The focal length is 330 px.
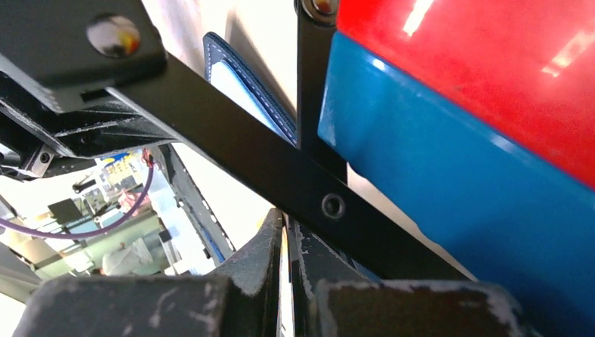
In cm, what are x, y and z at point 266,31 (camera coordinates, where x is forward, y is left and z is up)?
(11.5, 1.1, 4.8)

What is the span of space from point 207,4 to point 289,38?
0.06m

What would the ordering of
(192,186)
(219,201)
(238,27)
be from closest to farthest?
(238,27) → (219,201) → (192,186)

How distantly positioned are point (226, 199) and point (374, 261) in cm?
21.1

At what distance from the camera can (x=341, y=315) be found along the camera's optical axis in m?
0.03

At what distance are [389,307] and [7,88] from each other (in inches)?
7.29

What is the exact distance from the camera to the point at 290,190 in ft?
0.18

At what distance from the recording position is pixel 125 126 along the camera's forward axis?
0.18 meters

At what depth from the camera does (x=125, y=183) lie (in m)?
0.92

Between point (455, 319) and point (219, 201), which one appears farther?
point (219, 201)

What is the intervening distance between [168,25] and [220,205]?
15.1 cm

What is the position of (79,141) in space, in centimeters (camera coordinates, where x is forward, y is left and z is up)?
(18.4, 12.4, 1.5)

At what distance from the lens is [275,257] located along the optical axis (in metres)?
0.09

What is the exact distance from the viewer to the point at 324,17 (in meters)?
0.07

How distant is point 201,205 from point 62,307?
329 mm

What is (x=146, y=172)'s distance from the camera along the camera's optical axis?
0.76m

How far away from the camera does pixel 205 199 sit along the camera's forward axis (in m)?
0.34

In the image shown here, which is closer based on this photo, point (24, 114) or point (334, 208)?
point (334, 208)

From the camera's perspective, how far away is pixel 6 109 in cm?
15.1

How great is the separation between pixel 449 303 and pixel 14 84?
0.19m

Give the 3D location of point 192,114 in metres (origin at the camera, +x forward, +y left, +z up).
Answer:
(0.050, 0.016, 0.008)

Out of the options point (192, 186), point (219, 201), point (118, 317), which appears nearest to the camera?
point (118, 317)

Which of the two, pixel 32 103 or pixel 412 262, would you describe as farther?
pixel 32 103
